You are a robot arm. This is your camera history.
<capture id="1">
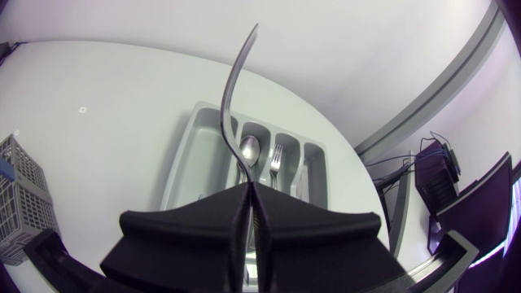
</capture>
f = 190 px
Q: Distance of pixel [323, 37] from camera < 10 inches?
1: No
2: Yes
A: 1
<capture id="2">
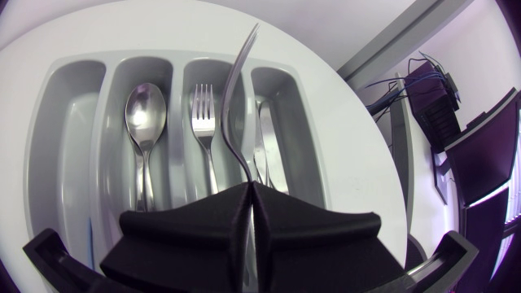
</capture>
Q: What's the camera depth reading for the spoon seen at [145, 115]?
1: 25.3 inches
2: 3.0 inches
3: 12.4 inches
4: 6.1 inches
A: 4
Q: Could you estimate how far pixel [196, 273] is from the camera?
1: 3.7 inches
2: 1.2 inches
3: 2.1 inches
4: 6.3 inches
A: 2
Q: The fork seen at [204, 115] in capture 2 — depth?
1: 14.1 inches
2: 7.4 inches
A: 2
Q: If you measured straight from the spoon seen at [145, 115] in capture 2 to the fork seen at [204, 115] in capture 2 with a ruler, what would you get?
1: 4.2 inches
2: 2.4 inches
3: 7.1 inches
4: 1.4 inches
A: 2
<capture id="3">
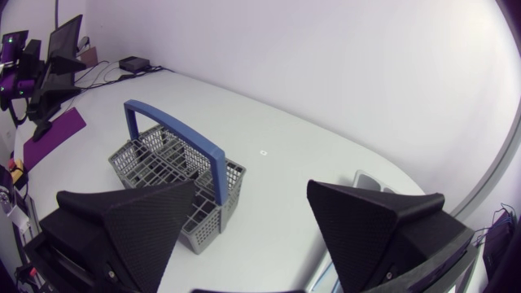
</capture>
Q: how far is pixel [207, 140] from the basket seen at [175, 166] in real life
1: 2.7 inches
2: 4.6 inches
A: 2
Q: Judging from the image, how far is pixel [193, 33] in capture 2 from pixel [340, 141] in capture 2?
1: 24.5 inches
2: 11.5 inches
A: 2
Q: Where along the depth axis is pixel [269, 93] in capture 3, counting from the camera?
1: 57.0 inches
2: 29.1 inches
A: 2
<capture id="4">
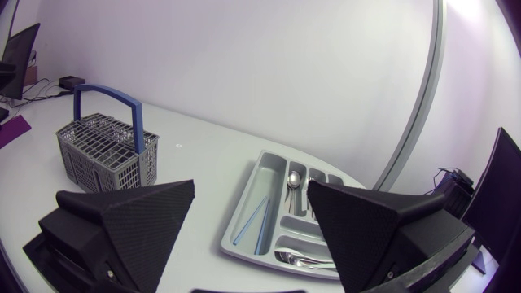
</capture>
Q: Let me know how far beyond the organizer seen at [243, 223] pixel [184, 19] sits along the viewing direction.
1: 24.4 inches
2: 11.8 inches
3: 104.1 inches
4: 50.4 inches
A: 2
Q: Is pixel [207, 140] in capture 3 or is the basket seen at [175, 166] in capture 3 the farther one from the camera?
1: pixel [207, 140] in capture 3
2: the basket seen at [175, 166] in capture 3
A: 2
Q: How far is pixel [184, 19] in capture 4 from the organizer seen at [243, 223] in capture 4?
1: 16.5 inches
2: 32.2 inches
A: 2
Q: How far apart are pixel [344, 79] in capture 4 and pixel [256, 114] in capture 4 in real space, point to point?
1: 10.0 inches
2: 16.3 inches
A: 2
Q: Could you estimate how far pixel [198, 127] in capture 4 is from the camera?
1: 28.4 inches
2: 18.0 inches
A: 1
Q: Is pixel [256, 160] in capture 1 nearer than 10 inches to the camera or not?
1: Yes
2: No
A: 2
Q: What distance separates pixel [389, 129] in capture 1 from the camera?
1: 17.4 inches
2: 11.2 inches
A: 1
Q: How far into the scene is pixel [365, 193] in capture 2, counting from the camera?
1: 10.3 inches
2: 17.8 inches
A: 1
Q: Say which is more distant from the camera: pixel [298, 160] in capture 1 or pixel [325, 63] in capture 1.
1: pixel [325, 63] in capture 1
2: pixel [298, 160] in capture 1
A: 1
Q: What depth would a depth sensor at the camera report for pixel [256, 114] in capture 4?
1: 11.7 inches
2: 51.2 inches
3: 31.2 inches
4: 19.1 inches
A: 3
